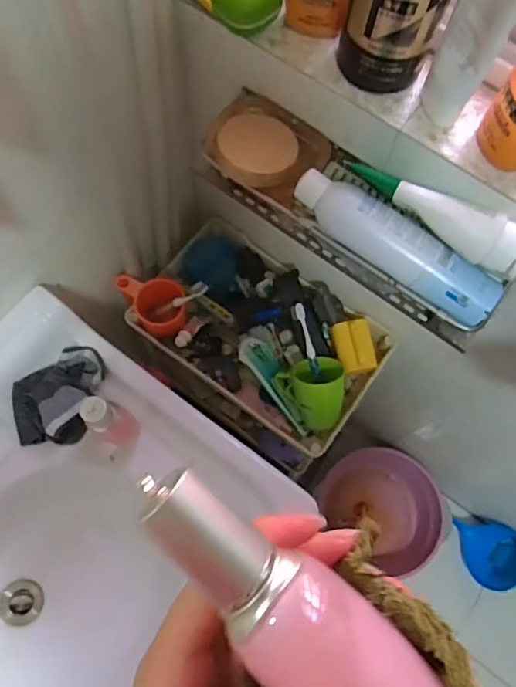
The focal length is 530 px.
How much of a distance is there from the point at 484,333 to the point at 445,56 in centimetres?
36.8

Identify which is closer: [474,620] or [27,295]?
[27,295]

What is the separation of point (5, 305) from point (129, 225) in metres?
0.22

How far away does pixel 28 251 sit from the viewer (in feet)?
2.17

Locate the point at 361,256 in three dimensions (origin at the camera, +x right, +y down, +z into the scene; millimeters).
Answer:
(114, -96, 587)

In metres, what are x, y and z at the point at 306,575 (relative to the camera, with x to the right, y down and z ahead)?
(0.016, 0.076, 0.175)

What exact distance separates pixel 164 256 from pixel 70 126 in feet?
1.31

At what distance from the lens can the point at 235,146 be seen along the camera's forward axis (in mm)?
607

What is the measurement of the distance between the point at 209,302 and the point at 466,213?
1.627 ft

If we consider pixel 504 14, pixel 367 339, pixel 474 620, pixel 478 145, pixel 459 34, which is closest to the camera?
pixel 504 14

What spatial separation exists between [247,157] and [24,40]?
9.58 inches

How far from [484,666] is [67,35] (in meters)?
1.68

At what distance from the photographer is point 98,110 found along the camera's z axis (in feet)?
1.95

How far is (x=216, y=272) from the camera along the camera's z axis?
38.71 inches

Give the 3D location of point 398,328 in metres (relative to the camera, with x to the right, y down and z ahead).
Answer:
(0.240, -0.026, 0.911)

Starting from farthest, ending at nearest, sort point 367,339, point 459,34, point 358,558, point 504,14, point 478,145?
point 367,339 → point 478,145 → point 459,34 → point 504,14 → point 358,558

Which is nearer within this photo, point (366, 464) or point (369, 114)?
point (369, 114)

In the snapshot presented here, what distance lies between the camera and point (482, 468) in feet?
4.87

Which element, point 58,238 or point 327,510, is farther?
point 327,510

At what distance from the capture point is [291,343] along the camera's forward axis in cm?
92.1

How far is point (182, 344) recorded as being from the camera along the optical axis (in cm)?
86.7

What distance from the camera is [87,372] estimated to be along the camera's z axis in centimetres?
73.4

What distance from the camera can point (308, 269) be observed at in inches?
38.11
